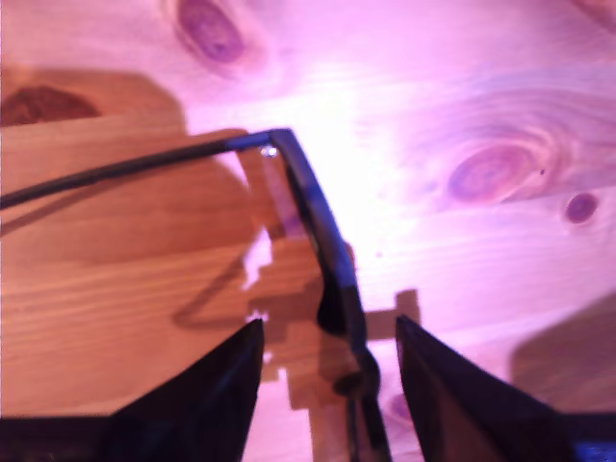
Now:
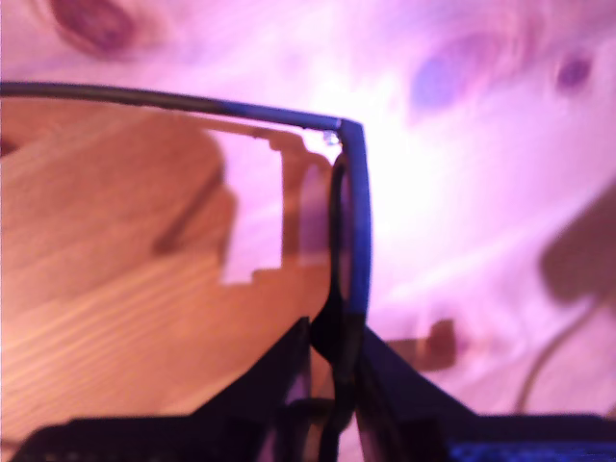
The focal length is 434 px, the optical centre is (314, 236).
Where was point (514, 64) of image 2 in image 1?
[539, 183]
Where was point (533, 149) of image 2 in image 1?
[533, 258]
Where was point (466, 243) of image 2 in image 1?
[457, 321]
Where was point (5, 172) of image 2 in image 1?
[77, 131]
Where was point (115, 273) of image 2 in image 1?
[144, 254]
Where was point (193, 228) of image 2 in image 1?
[229, 235]
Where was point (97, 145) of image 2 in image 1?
[171, 136]
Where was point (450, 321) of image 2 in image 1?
hidden
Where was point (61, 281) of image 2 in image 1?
[90, 246]
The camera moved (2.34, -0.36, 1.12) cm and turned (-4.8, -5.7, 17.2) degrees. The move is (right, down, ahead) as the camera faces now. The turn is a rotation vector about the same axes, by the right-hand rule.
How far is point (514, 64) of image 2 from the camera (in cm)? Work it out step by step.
In image 1: (539, 183)
Lens distortion: small
With the camera's turn undone = (539, 183) rotated by (4.8, 5.7, -17.2) degrees = (568, 65)
Disparity in x = 568 − 514 = 54 px
Pixels from centre = 568 − 314 = 254 px
Depth = (focal length × move right − pixels from centre × move ahead) ÷ disparity = (434 × 2.34 − 254 × 1.12) ÷ 54 = (1015.56 − 284.48) ÷ 54 = 731.08 ÷ 54 = 13.5 cm
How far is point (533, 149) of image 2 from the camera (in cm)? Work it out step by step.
In image 1: (533, 258)
Lens distortion: small
With the camera's turn undone = (533, 258) rotated by (4.8, 5.7, -17.2) degrees = (582, 146)
Disparity in x = 582 − 533 = 49 px
Pixels from centre = 582 − 314 = 268 px
Depth = (focal length × move right − pixels from centre × move ahead) ÷ disparity = (434 × 2.34 − 268 × 1.12) ÷ 49 = (1015.56 − 300.16) ÷ 49 = 715.4 ÷ 49 = 14.6 cm
